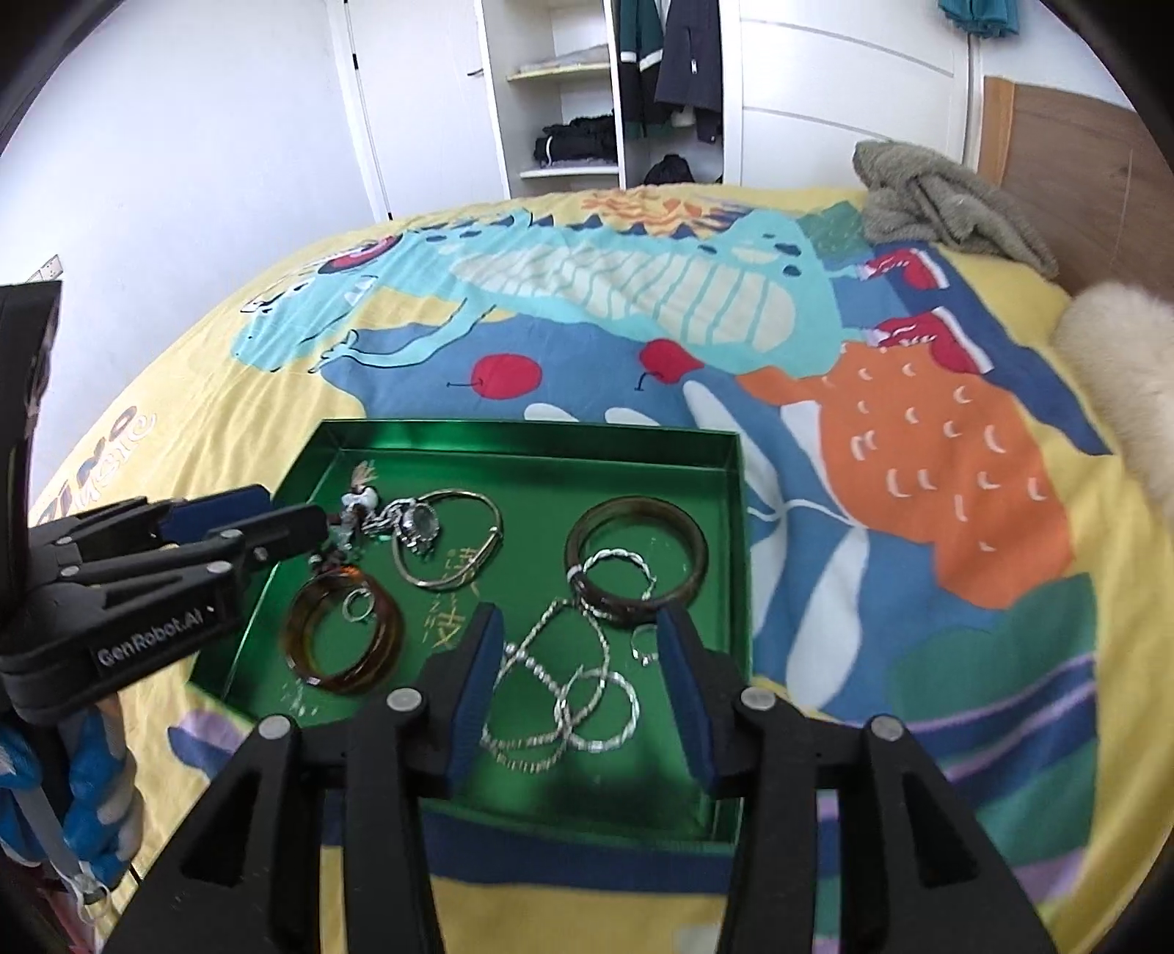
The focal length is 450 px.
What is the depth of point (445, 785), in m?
0.063
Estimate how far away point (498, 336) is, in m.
0.399
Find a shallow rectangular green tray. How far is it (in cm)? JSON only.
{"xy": [544, 475], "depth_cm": 28.7}
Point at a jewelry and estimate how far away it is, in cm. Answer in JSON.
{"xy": [621, 610], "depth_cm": 21.8}
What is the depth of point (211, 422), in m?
0.383
